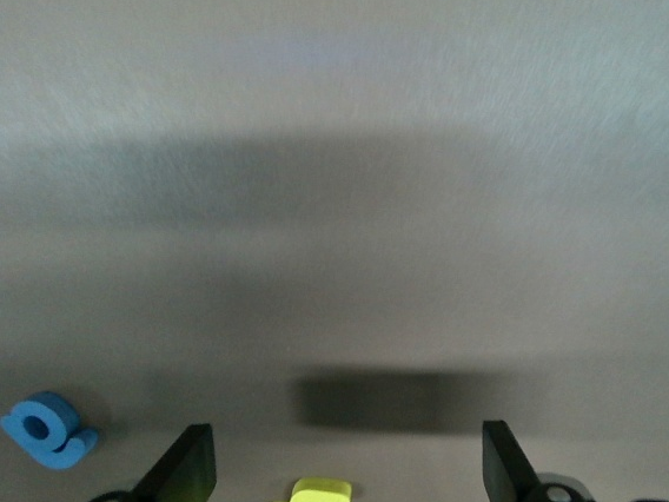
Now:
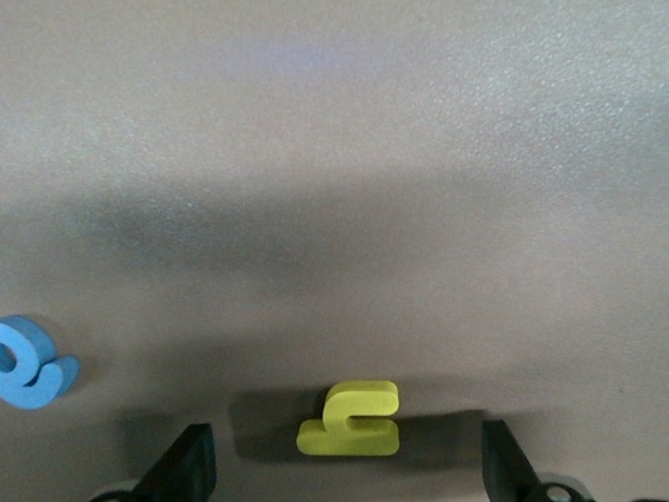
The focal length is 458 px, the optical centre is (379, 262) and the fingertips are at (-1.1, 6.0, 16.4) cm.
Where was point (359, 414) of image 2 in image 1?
out of view
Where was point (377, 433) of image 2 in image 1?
out of view
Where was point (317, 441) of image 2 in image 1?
out of view
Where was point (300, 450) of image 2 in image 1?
out of view
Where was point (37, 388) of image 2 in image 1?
[64, 453]
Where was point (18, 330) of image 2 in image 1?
[47, 406]
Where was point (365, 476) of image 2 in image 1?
out of view
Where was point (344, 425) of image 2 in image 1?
out of view
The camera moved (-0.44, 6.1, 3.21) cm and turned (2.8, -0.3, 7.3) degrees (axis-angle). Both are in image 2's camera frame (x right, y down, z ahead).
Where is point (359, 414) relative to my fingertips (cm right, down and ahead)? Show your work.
In image 1: out of view, so can't triangulate
Estimated depth: about 14.4 cm
Right of the camera = (x - centre x) * depth / focal length = (359 - 379) * 14.4 / 458 = -0.6 cm
Down from the camera = (y - centre y) * depth / focal length = (414 - 262) * 14.4 / 458 = 4.8 cm
From the fingertips = (right, down, depth) - fingertips = (-0.6, 4.8, 14.4) - (-1.1, 6.0, 16.4) = (0.5, -1.2, -2.0) cm
If I closed now, would that point be between the fingertips? maybe
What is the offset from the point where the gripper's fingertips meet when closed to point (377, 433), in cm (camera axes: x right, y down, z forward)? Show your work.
In image 1: out of view, so can't triangulate
Estimated depth: about 14.6 cm
Right of the camera = (x - centre x) * depth / focal length = (377 - 379) * 14.6 / 458 = -0.1 cm
Down from the camera = (y - centre y) * depth / focal length = (433 - 262) * 14.6 / 458 = 5.5 cm
From the fingertips = (right, down, depth) - fingertips = (-0.1, 5.5, 14.6) - (-1.1, 6.0, 16.4) = (1.0, -0.5, -1.8) cm
If I closed now, would that point be between the fingertips? yes
